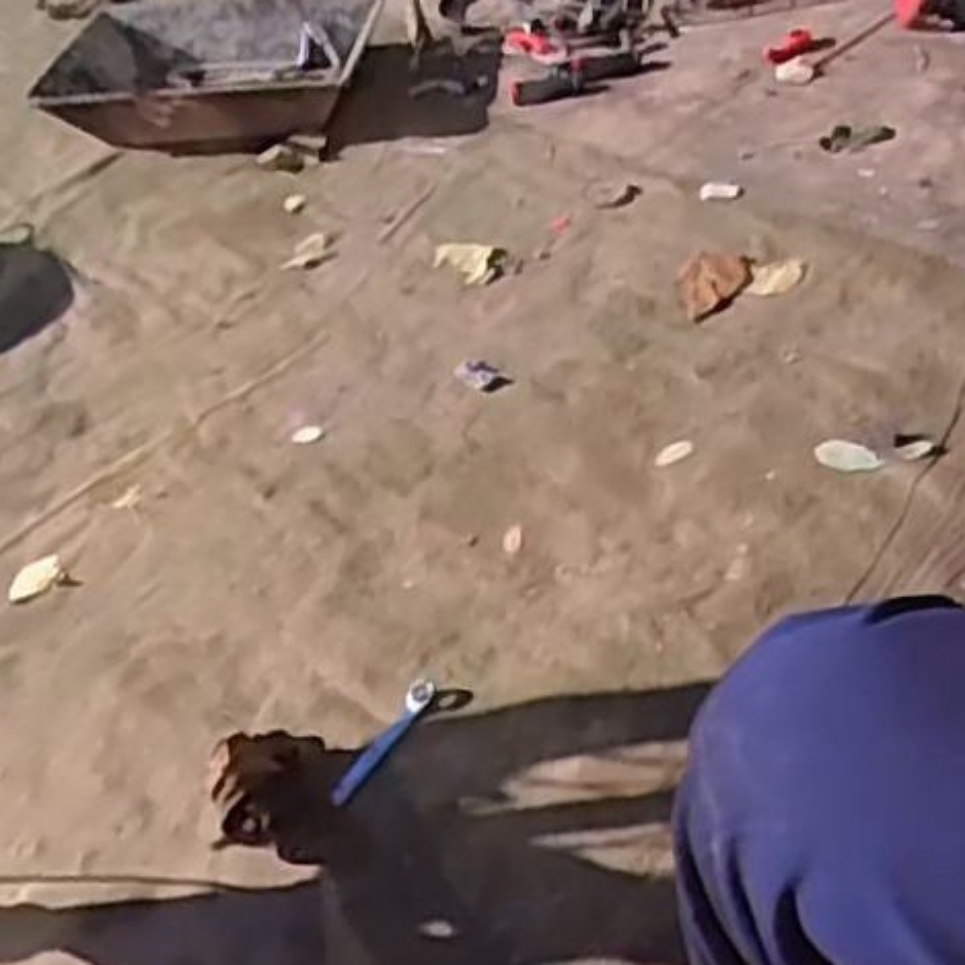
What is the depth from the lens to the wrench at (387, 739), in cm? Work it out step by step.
Edge pixels: (432, 681), (334, 806)
True span across the view ≈ 12.5 cm
Apparent span = √((432 - 334)² + (806 - 681)²) = 159 px
Focal length ≈ 1220 px
Depth = focal length × true span / apparent span = 1220 × 12.5 / 159 = 95.9 cm
